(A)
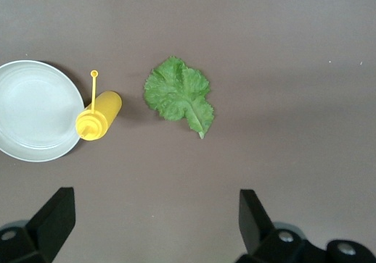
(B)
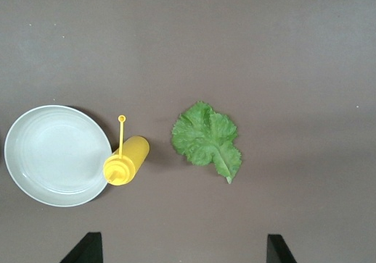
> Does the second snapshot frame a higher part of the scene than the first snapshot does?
yes
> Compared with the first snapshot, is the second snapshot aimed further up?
yes
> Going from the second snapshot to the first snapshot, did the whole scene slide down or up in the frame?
up
